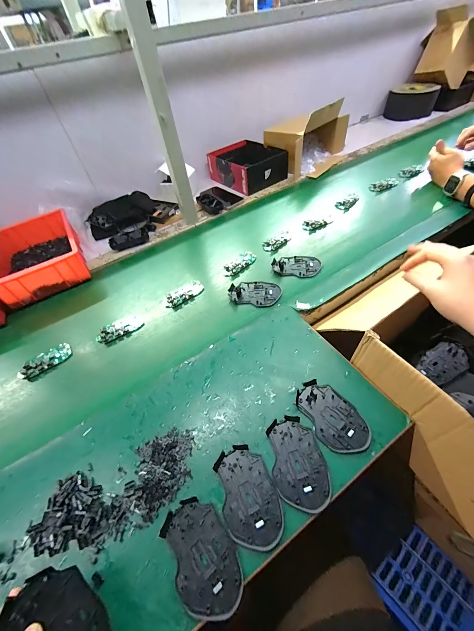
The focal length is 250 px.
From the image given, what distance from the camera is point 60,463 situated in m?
0.391

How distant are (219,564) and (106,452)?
0.220 m

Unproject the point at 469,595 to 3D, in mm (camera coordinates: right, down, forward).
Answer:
(449, 540, 489)

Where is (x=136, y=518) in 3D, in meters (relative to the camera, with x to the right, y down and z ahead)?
(-0.134, 0.270, 0.336)

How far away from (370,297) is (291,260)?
0.202 m

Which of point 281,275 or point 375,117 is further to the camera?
point 375,117

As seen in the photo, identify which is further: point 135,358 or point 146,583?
point 135,358

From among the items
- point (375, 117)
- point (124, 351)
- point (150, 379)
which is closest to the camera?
point (150, 379)

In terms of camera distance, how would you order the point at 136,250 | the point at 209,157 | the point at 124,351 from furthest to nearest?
the point at 209,157 > the point at 136,250 > the point at 124,351

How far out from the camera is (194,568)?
0.301 m

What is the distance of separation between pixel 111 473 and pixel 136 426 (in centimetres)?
6.9

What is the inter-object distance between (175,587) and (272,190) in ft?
3.173

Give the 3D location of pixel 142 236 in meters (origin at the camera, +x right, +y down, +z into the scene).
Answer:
(-0.277, -0.232, 0.742)

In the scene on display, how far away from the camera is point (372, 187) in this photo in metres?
0.825

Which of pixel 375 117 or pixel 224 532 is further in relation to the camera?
pixel 375 117

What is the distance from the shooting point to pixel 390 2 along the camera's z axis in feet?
3.183

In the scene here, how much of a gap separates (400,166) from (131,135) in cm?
98.1

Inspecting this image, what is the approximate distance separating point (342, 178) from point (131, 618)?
44.45 inches

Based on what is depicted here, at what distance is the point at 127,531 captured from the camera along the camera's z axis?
1.081 ft

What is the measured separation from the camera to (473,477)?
0.338 meters

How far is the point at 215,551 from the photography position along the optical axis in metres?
0.309

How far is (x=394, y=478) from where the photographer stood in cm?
60.5

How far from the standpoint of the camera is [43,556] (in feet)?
1.054
